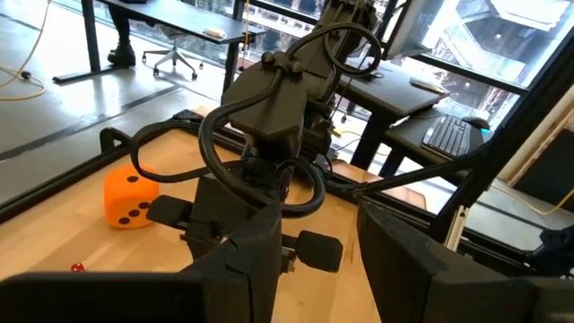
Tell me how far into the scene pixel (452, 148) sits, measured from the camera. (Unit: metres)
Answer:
About 1.004 m from the camera.
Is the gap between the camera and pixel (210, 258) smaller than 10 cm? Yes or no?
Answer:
yes
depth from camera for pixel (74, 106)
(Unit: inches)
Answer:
Maybe 96.2 in.
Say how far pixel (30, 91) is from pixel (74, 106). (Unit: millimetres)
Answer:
The distance is about 405 mm.
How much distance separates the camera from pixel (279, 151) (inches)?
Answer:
9.7 in.
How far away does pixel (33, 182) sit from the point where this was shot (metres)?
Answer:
Its depth is about 1.720 m.
